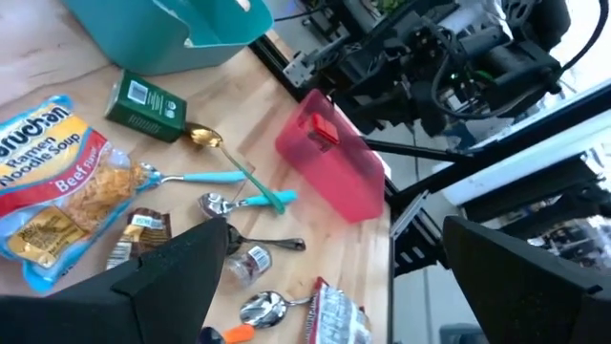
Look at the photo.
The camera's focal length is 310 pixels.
**Question:** Where would you grab the green box near x=147, y=109, its right or left side, to pull it out toward the nearest side edge of the image? Return JSON.
**Answer:** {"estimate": "left"}

**Question:** Trimming the image upward from its lower edge, which of the gold spoon near x=204, y=137 or the green handle near x=277, y=204 is the last to be trimmed off? Return JSON.
**Answer:** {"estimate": "the gold spoon"}

**Question:** Would the left-right distance between the ramen packet near x=71, y=180 and the green handle near x=277, y=204 start shrinking if the ramen packet near x=71, y=180 rolled toward the right of the picture? Return JSON.
**Answer:** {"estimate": "yes"}

**Question:** To hide the ramen packet near x=71, y=180, which half of the photo should you cover, the right or left? Return JSON.
**Answer:** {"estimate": "left"}

**Question:** Would packing the gold spoon near x=204, y=137 away shrink the tally of items left of the gripper in the camera's view? Return JSON.
**Answer:** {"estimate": "yes"}

